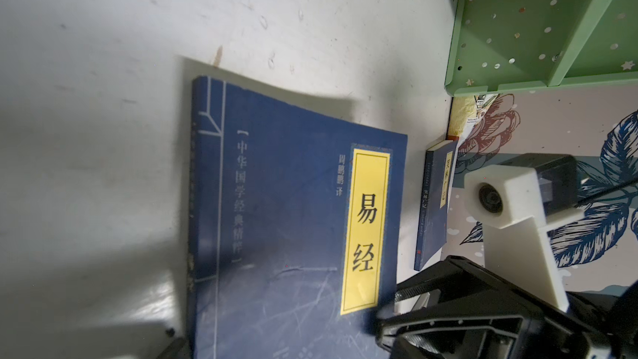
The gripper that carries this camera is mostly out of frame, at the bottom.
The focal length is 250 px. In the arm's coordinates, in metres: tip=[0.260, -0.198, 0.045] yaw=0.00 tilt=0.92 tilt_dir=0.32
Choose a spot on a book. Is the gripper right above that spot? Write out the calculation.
Book: at (296, 176)
Where the gripper would land: (250, 328)
Offset right in the picture ≈ 0.028 m
Offset up in the picture ≈ 0.058 m
Picture right, in the arm's axes = (cos(yaw), sin(yaw)) = (cos(0.00), sin(0.00)) = (1.000, 0.000)
Picture up, in the arm's axes = (-sin(yaw), cos(yaw)) = (0.000, 1.000)
Move = offset right × picture right + offset up × picture up = 0.028 × (1.000, 0.000) + 0.058 × (0.000, 1.000) = (0.028, 0.058) m
New position = tip + move = (0.260, -0.198) + (0.028, 0.058) = (0.288, -0.140) m
Length of the move = √(0.028² + 0.058²) = 0.064 m
Lined up (within 0.02 m)? 0.064 ≥ 0.02, so no
